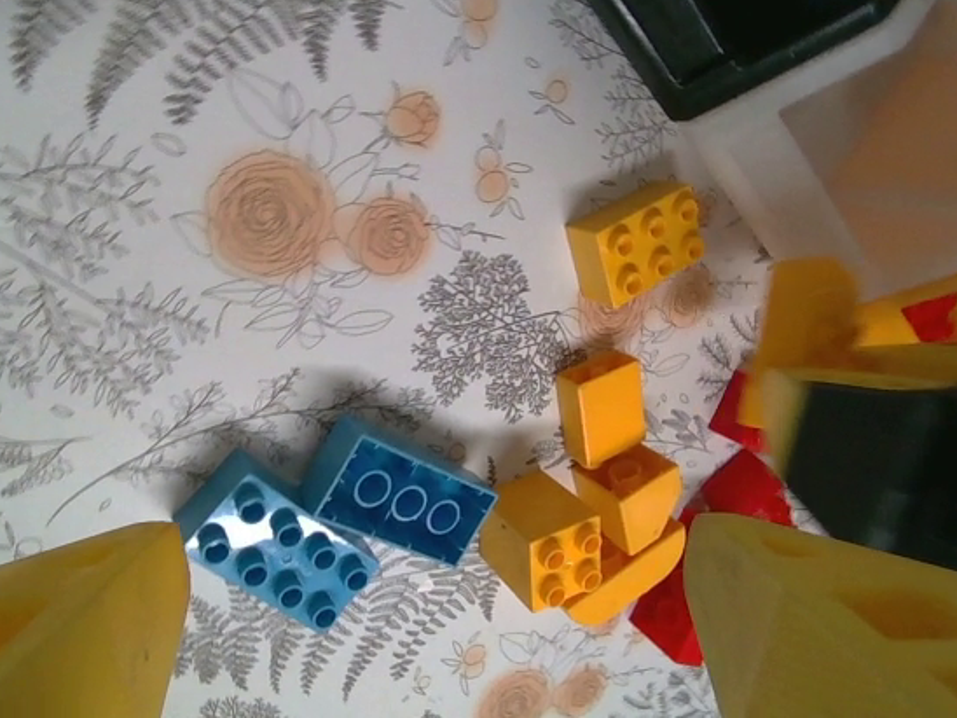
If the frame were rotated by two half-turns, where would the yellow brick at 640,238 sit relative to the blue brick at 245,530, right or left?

right

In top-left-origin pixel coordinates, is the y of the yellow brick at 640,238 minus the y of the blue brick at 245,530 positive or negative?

negative

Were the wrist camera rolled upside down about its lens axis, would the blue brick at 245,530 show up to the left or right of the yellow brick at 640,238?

right

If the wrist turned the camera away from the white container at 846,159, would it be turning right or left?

left

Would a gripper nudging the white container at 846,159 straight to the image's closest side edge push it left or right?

right

